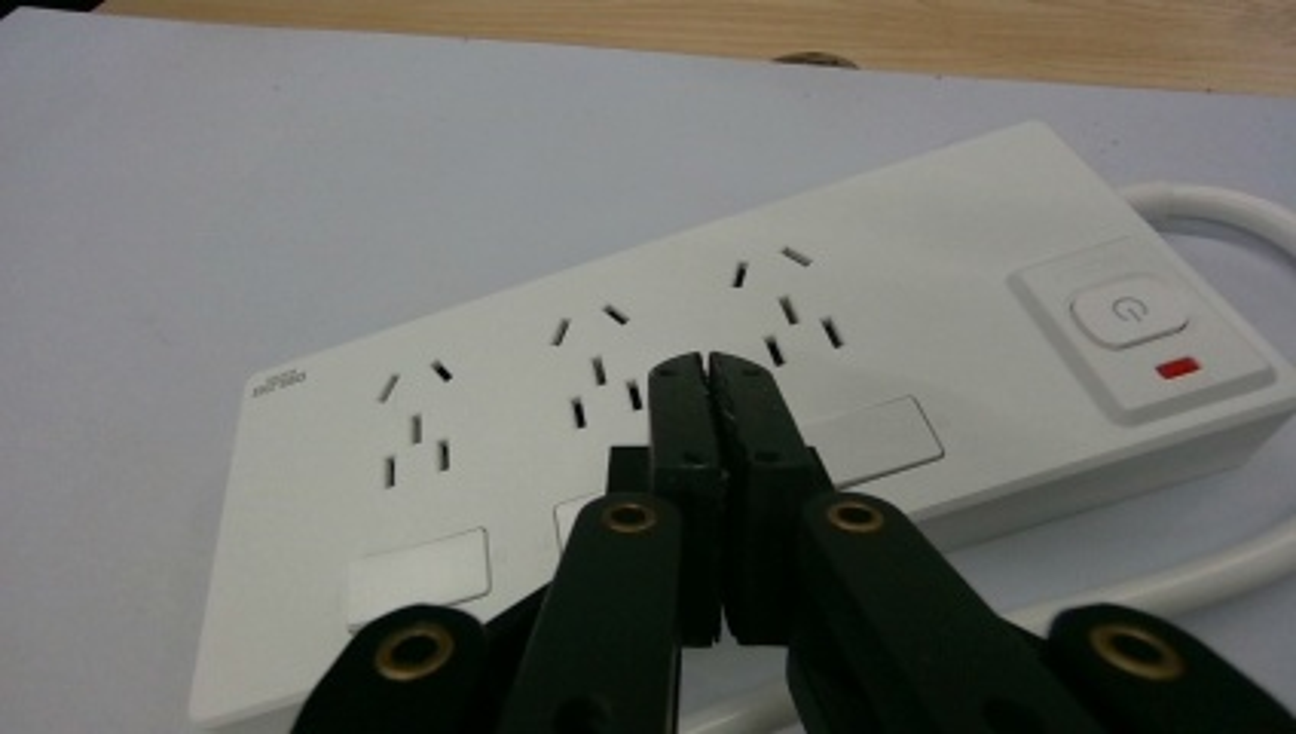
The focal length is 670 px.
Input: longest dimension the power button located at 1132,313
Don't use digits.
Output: two centimetres
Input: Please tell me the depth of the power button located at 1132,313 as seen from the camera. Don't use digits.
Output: twelve centimetres
